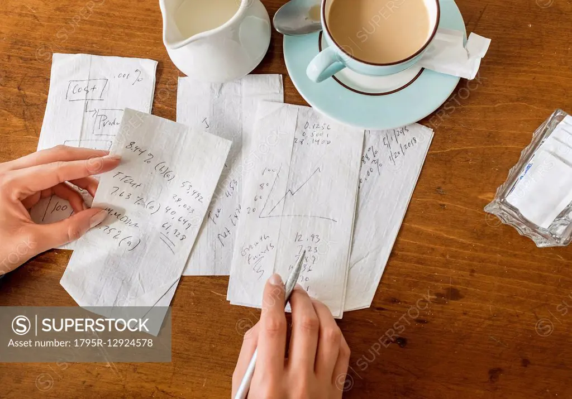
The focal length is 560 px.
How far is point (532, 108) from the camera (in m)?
0.482
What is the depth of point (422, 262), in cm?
47.7
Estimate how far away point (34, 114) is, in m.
0.511
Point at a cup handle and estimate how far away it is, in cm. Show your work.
Location: (324, 65)
Edge pixels: (308, 77), (337, 55)
Apparent size = √((337 − 308)² + (77 − 55)²) = 36 px
Physical size ≈ 2.8 cm
Distance = focal length × physical size / apparent size = 560 × 2.8 / 36 = 43.6 cm
